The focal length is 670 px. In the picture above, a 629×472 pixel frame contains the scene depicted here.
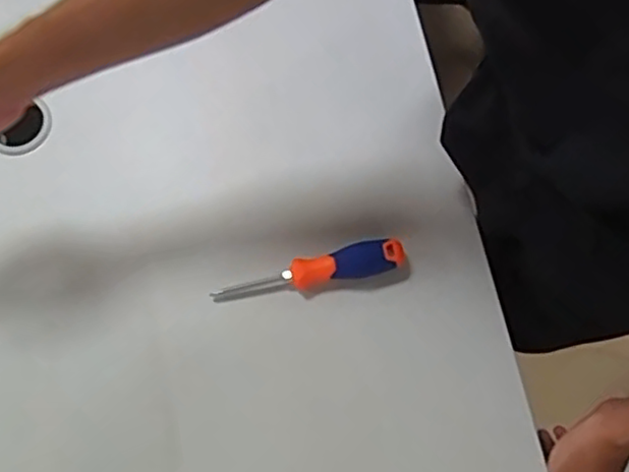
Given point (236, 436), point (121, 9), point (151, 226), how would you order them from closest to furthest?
point (121, 9) → point (236, 436) → point (151, 226)

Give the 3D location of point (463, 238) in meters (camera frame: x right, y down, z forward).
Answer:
(0.144, 0.002, 0.646)

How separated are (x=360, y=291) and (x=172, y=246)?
195 mm

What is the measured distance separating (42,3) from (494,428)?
727 millimetres

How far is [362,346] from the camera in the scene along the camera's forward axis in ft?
2.076

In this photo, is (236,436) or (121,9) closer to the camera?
(121,9)

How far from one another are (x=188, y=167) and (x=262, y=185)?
8.3 centimetres

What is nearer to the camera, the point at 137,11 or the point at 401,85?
the point at 137,11

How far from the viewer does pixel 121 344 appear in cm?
63.3

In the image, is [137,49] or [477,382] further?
[477,382]

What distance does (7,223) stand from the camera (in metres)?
0.691

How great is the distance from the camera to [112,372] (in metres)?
0.625

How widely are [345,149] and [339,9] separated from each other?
0.499ft

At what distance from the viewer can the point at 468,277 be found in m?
0.639

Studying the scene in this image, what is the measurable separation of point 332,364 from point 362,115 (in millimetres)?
259

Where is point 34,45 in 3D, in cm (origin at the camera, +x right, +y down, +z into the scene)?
(-19.7, -13.4, 47.0)

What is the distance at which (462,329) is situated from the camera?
631 mm

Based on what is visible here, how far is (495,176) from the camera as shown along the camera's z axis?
555 mm

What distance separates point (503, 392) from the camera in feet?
2.015

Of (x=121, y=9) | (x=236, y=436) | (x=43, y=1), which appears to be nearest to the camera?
(x=121, y=9)

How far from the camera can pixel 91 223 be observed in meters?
0.693

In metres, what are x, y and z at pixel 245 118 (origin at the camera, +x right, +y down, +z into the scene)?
(-0.073, -0.125, 0.715)

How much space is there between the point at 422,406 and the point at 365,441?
6.2 centimetres
